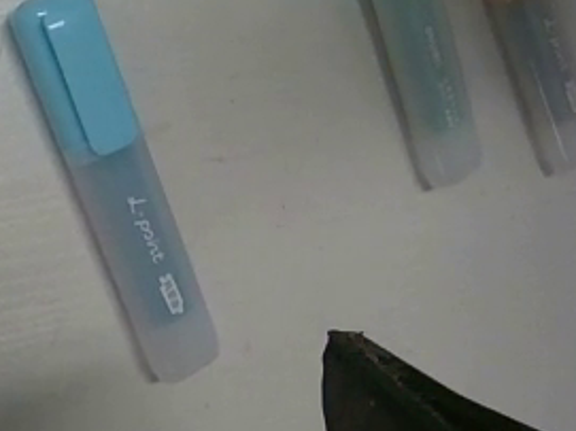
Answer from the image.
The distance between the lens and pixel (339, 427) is 14.2 cm.
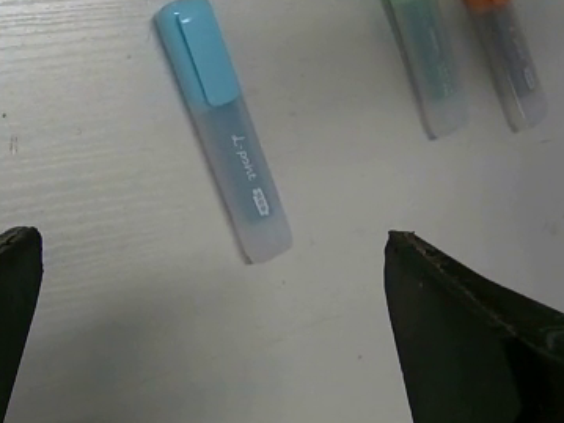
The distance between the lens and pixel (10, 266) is 12.6 cm.
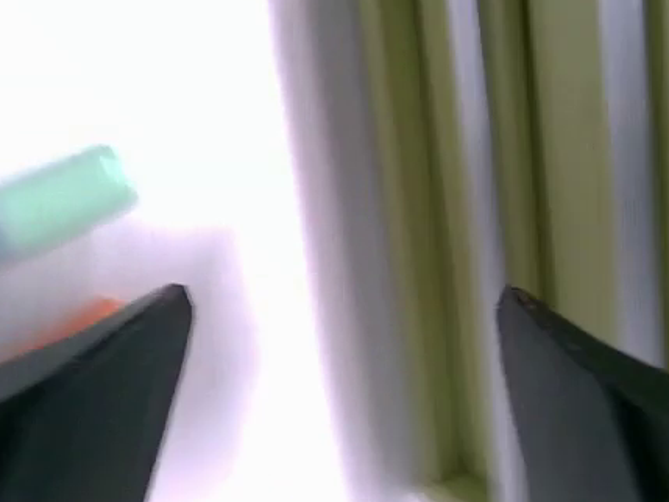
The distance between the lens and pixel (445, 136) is 24.4 cm.
